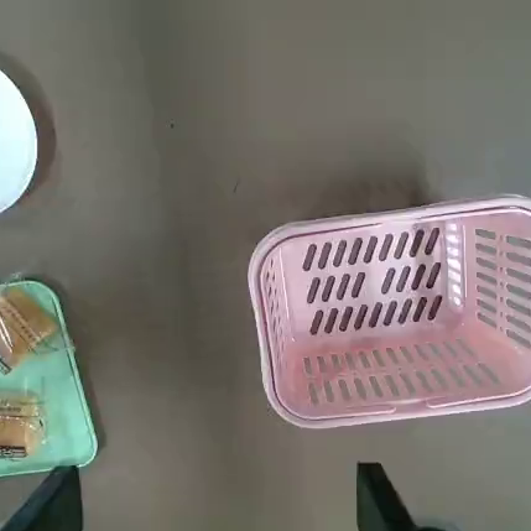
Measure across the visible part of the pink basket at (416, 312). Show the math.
True size ≈ 19.6 cm
Edge pixels: (399, 210), (425, 414)
Apparent size = √((425 − 399)² + (414 − 210)²) = 206 px
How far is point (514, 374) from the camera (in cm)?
47.3
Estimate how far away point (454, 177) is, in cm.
54.4
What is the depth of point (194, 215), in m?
0.570
